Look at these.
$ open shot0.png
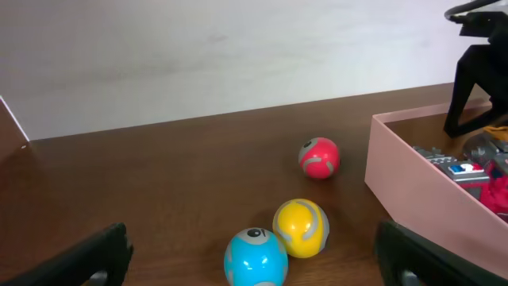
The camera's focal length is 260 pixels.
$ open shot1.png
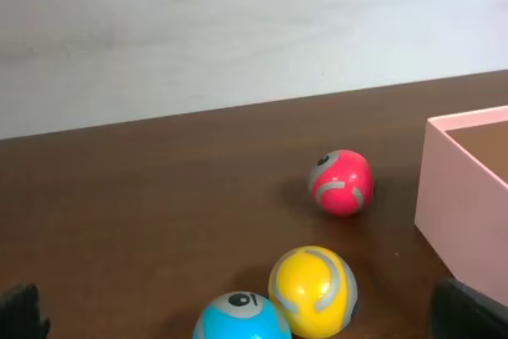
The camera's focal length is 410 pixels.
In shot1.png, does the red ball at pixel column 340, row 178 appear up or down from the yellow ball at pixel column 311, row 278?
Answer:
up
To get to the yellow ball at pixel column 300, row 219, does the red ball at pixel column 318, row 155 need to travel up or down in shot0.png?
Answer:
down
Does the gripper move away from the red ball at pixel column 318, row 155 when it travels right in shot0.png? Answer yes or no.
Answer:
no
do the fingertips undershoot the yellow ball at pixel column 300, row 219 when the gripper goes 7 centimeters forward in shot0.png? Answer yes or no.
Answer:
yes
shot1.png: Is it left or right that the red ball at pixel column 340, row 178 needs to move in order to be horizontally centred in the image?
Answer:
left
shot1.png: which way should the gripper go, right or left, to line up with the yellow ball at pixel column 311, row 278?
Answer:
right
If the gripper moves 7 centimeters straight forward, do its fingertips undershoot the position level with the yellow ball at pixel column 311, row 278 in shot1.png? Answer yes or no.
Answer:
yes
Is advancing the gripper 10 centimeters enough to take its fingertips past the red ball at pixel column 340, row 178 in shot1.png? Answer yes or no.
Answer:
no
